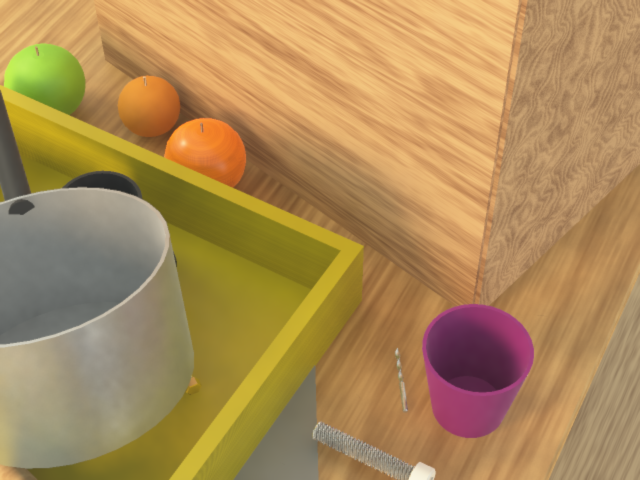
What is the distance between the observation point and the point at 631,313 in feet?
7.22

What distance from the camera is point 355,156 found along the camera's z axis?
100.8 cm

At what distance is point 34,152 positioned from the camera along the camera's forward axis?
1.14 m

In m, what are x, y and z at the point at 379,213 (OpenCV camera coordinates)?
(0.052, -0.023, 1.034)

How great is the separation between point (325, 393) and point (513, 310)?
0.606 feet

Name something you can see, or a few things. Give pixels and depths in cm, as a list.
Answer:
- bolt (371, 454): 91.5 cm

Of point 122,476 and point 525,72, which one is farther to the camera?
point 122,476

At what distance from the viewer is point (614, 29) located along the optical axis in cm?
90.4

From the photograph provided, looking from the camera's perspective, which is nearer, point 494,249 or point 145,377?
point 145,377

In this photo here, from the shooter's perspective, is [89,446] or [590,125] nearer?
[89,446]

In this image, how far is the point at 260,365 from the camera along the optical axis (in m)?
0.91

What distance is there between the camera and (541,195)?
38.67 inches

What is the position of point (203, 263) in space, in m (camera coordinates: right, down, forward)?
(-0.105, 0.021, 1.063)

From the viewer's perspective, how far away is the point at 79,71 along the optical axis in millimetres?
1158

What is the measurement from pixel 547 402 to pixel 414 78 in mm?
292

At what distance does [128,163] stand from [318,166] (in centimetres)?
17.0

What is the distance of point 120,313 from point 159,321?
4.5cm

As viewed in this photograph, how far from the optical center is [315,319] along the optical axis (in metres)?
0.94
